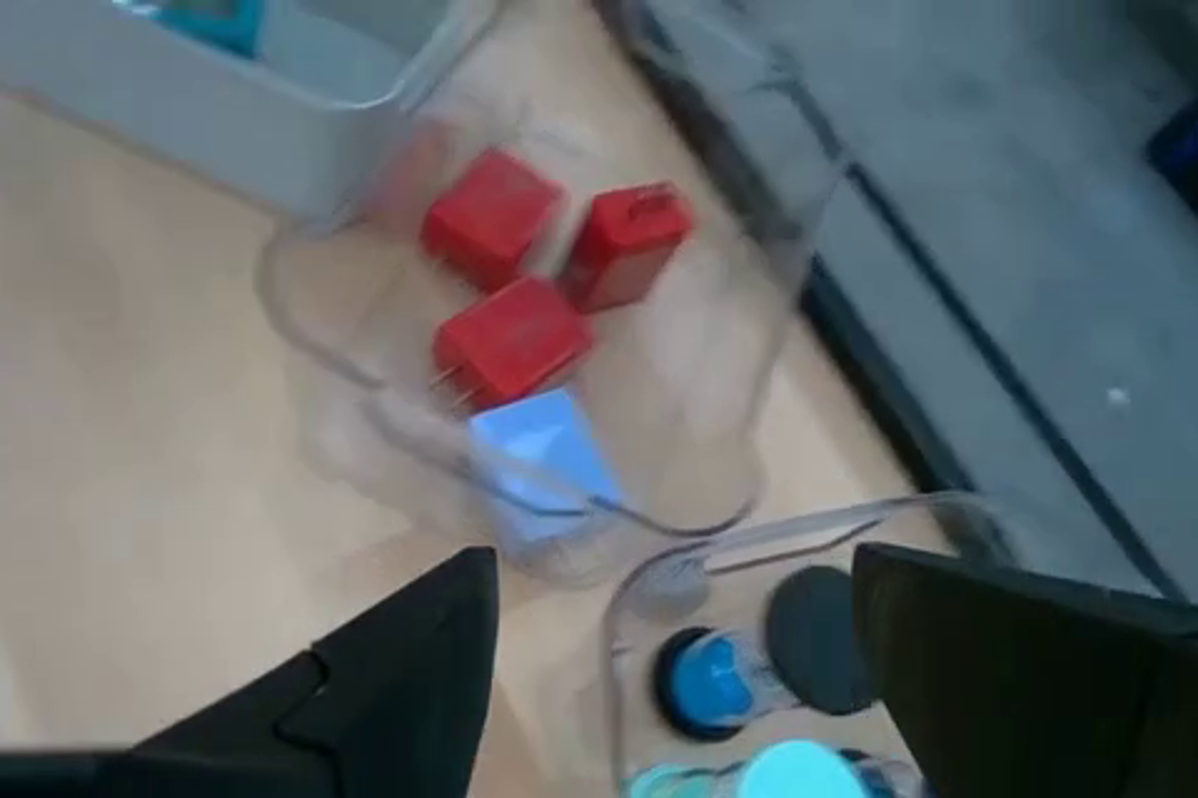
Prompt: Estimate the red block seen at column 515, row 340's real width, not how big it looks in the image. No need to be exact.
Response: 0.06 meters

